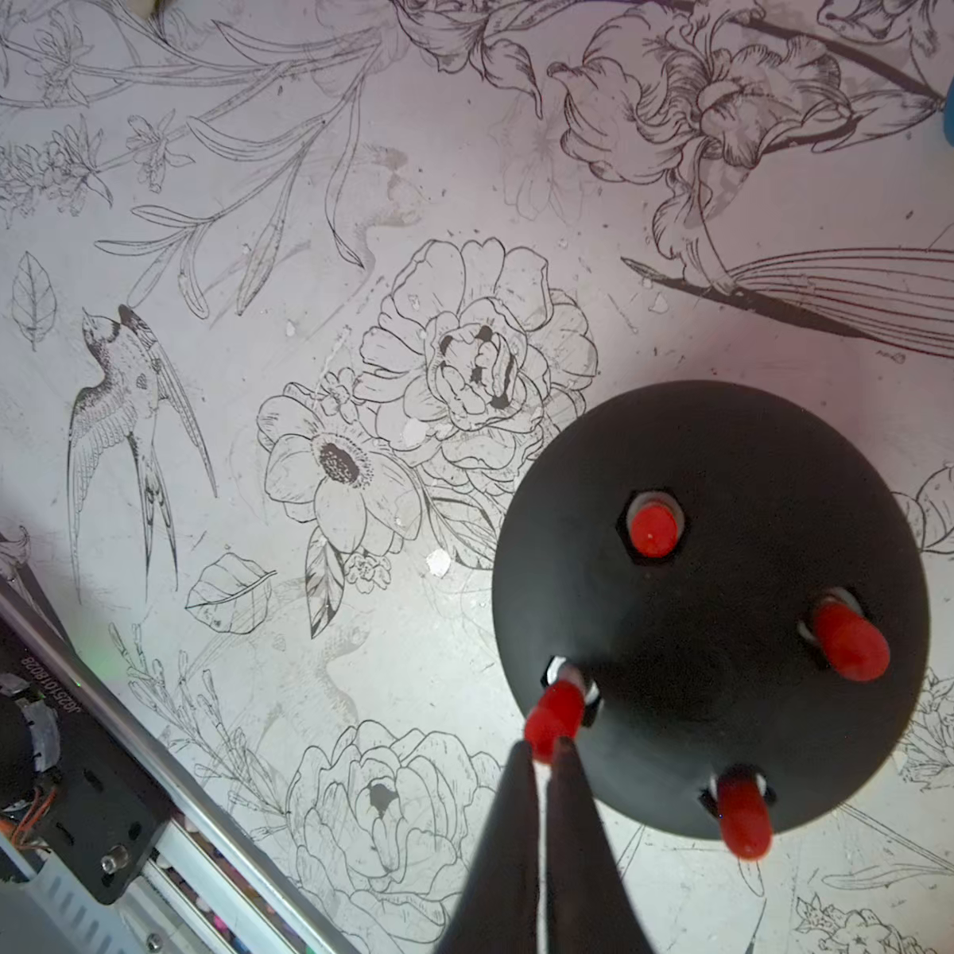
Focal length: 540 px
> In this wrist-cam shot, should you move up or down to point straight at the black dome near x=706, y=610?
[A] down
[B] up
B
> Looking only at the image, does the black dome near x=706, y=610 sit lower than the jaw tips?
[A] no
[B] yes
A
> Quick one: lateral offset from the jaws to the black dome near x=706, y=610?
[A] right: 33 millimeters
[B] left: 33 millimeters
A
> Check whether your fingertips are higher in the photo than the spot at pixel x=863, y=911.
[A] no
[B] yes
B
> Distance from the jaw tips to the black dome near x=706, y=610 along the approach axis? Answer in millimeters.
22 millimeters
